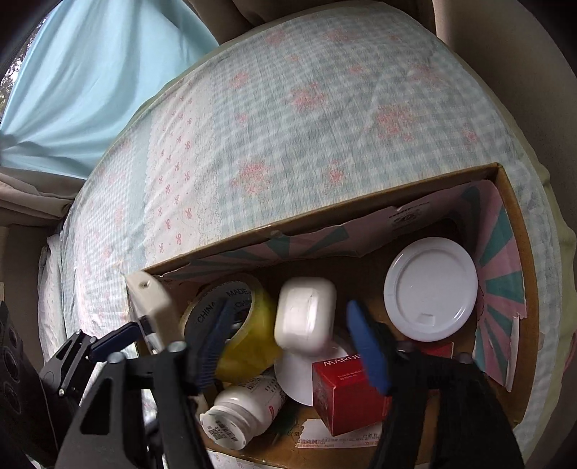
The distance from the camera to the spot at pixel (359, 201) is 9.9 centimeters.
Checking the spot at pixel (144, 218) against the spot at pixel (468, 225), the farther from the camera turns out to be the spot at pixel (144, 218).
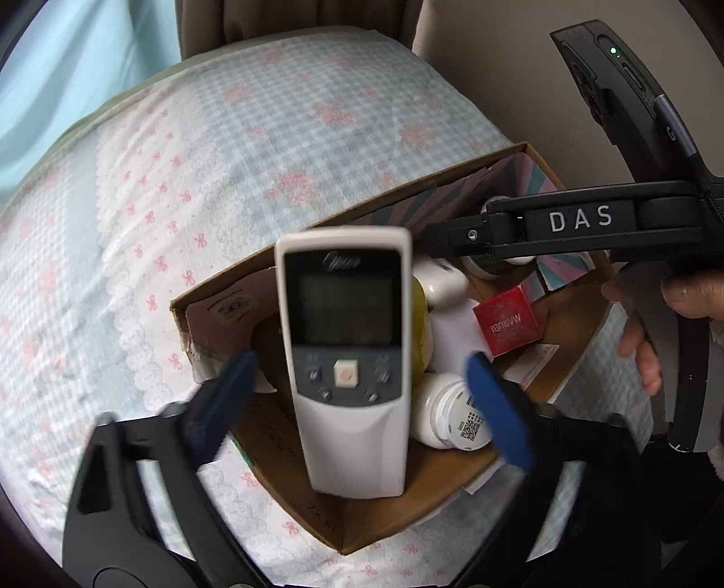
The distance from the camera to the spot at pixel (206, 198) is 24.7 centimeters.
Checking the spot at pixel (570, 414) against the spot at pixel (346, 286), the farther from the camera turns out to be the spot at pixel (570, 414).
